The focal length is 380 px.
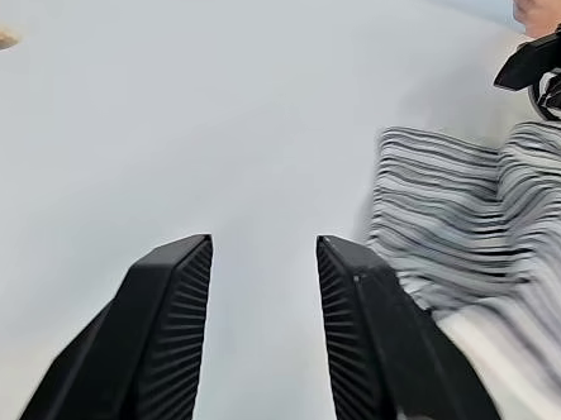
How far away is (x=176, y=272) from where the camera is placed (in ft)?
0.234

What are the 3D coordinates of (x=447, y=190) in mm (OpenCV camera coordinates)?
(106, -12, 246)

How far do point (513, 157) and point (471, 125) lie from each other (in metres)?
0.080

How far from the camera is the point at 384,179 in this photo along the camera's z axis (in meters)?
0.241

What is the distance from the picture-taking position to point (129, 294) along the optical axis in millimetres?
66

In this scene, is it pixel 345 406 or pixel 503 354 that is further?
pixel 503 354

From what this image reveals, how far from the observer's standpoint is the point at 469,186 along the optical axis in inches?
10.07

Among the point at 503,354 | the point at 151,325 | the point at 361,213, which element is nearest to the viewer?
the point at 151,325

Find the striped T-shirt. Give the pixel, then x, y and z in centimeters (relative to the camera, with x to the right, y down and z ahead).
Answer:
(524, 244), at (12.9, 1.9, 20.4)

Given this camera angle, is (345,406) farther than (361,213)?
No

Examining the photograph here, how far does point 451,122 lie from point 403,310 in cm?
31.9

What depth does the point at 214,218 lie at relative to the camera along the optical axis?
0.588ft

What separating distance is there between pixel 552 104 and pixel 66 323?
0.932 feet

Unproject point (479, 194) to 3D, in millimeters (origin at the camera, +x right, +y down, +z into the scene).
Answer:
(129, -10, 251)

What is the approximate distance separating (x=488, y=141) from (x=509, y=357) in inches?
8.96

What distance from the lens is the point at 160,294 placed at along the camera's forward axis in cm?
6.5

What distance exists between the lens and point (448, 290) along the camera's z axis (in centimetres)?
17.2

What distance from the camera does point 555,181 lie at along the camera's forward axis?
251 millimetres
